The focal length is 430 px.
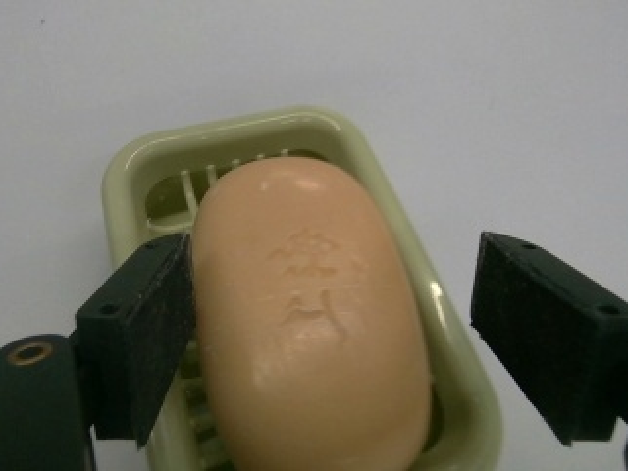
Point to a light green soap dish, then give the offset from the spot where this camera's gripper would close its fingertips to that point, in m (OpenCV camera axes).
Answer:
[130, 167], offset (-0.059, -0.027, 0.012)

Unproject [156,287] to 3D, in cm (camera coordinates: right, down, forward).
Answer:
(-2.7, 0.9, 7.1)

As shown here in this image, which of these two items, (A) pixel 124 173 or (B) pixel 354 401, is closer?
(B) pixel 354 401

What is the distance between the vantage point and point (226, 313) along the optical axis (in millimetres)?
91

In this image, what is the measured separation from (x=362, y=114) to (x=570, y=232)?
9.8 cm

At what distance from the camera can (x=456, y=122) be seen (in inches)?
7.77

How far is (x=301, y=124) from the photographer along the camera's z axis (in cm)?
14.5

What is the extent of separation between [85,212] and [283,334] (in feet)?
0.323

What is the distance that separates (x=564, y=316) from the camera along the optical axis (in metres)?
0.074

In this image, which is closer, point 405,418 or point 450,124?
point 405,418

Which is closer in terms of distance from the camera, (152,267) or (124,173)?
(152,267)

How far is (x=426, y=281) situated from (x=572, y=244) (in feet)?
0.291

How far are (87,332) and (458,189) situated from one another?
154 millimetres

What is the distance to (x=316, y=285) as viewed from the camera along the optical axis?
0.101 meters

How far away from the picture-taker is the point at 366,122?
0.189 metres

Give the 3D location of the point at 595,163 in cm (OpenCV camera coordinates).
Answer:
(12.6, -3.2, 19.8)

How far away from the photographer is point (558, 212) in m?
0.182

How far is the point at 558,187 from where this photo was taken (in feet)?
0.617
